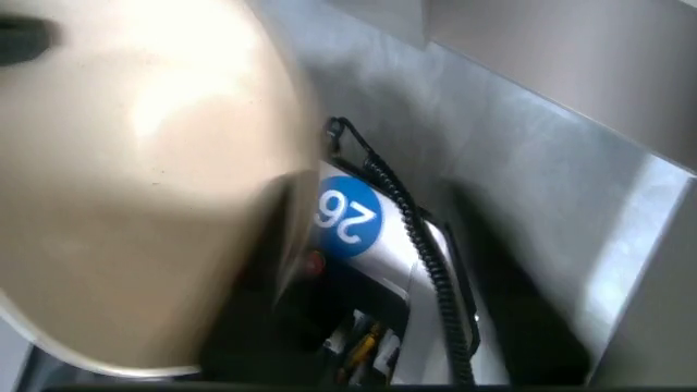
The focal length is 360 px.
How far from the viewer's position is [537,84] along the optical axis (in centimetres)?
48.6

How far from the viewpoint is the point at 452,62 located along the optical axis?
592 mm

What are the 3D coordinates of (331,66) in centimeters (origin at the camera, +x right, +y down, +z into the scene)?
(-3.0, -23.4, 64.8)

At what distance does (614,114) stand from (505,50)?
0.549 ft

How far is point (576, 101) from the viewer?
47.8cm

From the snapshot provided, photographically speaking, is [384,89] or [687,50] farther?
[384,89]

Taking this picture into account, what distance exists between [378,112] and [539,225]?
1.139ft

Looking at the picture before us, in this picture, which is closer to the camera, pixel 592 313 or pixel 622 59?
pixel 622 59

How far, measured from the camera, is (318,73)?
656 millimetres

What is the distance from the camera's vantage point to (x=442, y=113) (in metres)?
0.617

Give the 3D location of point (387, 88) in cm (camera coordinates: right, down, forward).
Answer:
(7.0, -18.9, 63.3)

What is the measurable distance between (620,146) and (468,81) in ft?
0.849

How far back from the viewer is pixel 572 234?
1.981 ft

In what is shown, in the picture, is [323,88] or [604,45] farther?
[323,88]

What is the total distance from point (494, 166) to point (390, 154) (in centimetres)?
18.3

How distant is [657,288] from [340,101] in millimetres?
550

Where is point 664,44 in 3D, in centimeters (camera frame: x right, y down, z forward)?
(39.7, -18.8, 43.9)

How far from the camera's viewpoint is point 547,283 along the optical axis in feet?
2.088

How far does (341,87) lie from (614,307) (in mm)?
621

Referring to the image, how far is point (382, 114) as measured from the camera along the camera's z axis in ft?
2.114

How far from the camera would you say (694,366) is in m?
0.359
